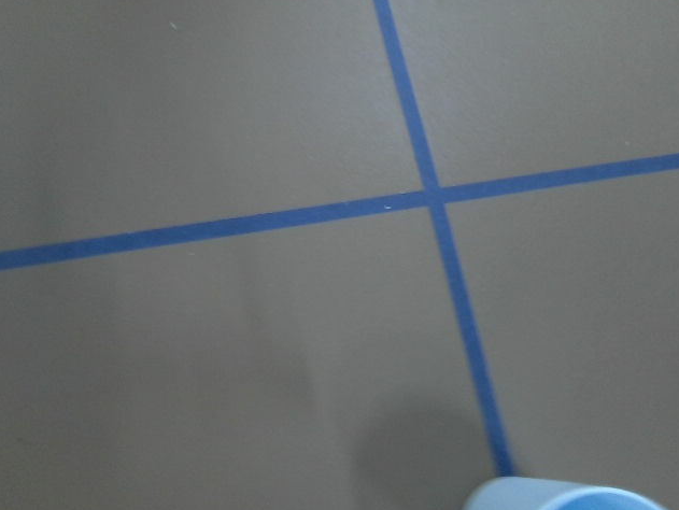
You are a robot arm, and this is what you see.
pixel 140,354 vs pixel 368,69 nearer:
pixel 140,354
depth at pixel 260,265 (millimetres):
276
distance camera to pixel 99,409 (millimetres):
252
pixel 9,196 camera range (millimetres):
272
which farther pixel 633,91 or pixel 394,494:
pixel 633,91
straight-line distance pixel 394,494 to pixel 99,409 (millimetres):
156
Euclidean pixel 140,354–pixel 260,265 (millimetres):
77
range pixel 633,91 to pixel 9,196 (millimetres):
381
